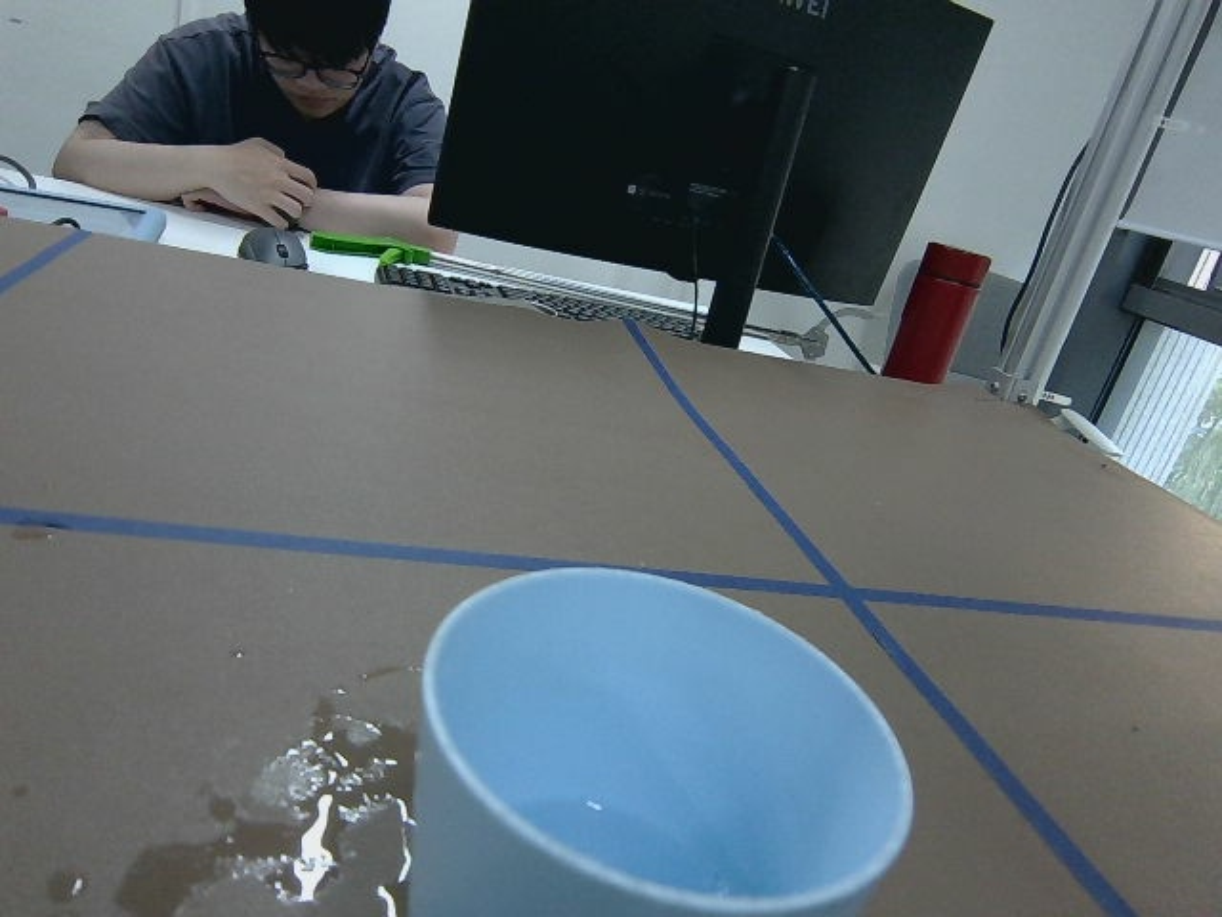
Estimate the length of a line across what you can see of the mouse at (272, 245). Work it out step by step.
Real size ≈ 7.2 cm
Edge pixels: (241, 240), (303, 251)
Size in pixels = √((303 - 241)² + (251 - 240)²) = 63 px
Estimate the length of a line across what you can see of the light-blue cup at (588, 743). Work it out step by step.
Real size ≈ 7.4 cm
Edge pixels: (421, 743), (896, 743)
Size in pixels = 896 - 421 = 475 px
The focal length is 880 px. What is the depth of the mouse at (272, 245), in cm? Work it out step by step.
Depth = focal length × real size / size in pixels = 880 × 7.2 / 63 = 100.6 cm
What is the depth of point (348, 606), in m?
0.286
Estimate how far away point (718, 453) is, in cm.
50.8
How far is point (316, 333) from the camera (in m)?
0.531
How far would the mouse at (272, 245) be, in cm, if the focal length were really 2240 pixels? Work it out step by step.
Depth = focal length × real size / size in pixels = 2240 × 7.2 / 63 = 256.0 cm
